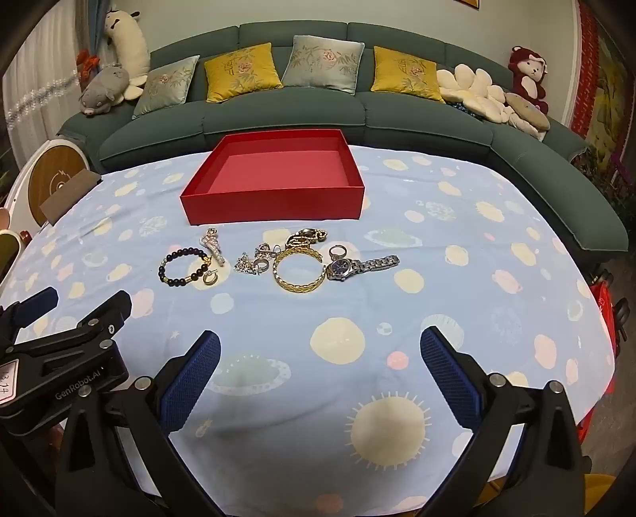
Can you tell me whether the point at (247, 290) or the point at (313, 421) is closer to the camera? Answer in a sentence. For the point at (247, 290) versus the point at (313, 421), closer to the camera is the point at (313, 421).
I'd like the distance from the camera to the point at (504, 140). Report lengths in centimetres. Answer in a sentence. The range from the camera to the point at (504, 140) is 83.1cm.
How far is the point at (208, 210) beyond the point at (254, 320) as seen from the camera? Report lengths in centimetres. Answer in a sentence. Behind the point at (254, 320), at a greater camera distance, sits the point at (208, 210), by 7.6cm.
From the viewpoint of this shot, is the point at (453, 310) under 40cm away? yes
